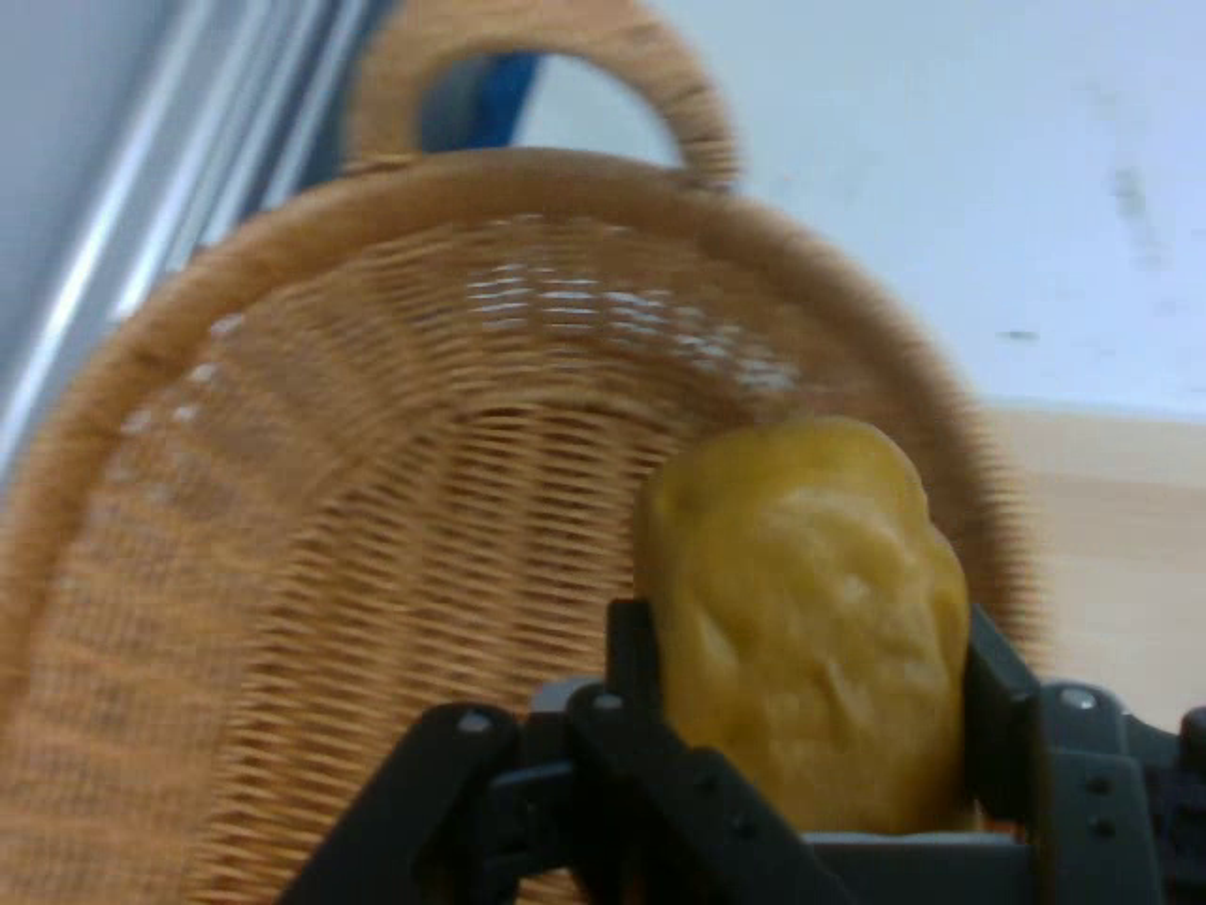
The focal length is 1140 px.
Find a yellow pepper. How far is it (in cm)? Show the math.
Position in the image: (801, 579)
Edges: (656, 625), (967, 625)
Size in the image = 967 - 656 = 311 px
Real size ≈ 4.3 cm
Depth = focal length × real size / size in the image = 1140 × 4.3 / 311 = 15.8 cm
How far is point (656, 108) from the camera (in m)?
0.297
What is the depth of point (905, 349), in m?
0.297
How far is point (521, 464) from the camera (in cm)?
35.3
